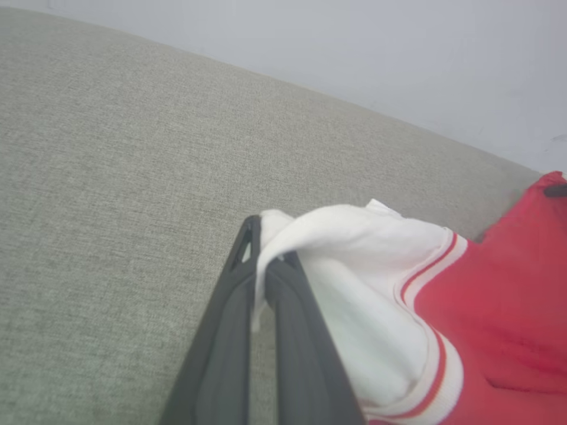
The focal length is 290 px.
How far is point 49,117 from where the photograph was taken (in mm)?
193

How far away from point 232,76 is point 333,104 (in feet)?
0.442

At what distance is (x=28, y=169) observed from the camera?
0.162m

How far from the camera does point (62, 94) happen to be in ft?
0.703

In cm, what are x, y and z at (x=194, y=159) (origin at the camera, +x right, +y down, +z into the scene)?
(-6.8, -4.0, 21.3)

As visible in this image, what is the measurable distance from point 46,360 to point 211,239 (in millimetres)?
95

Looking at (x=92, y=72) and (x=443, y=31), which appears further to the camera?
(x=443, y=31)

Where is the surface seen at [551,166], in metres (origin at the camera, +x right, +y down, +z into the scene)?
(0.696, -0.120, 0.737)

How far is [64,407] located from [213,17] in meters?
0.570

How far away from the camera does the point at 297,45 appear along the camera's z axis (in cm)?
52.5

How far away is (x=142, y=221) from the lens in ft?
0.549

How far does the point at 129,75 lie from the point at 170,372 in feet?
0.861

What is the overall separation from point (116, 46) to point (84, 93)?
11.7cm

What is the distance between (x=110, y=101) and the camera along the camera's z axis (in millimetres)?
226

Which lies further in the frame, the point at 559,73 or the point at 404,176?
the point at 559,73

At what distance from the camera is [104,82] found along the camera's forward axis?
24.0 cm

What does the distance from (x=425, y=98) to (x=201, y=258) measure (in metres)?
0.624

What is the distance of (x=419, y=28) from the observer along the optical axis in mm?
510

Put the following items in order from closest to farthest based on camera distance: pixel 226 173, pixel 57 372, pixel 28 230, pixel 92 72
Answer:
pixel 57 372 < pixel 28 230 < pixel 226 173 < pixel 92 72

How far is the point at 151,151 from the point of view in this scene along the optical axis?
0.668ft

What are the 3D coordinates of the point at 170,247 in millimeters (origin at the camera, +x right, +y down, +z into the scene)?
(-65, 20, 163)

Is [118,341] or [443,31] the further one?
[443,31]

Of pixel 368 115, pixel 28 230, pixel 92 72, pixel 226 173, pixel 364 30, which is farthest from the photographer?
pixel 364 30
